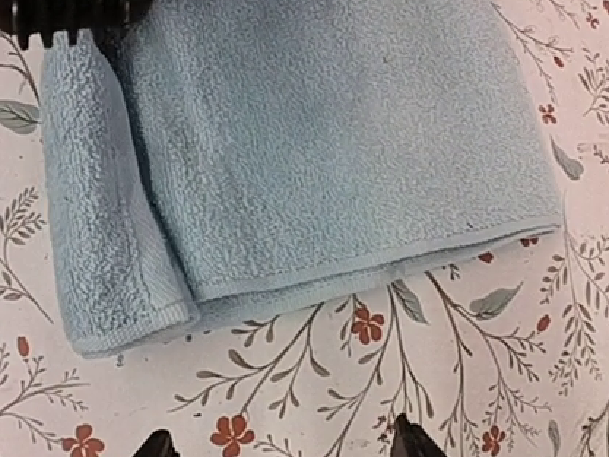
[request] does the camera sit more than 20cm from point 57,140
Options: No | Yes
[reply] No
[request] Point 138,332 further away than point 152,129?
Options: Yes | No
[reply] No
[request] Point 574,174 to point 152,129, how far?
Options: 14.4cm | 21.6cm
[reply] 21.6cm
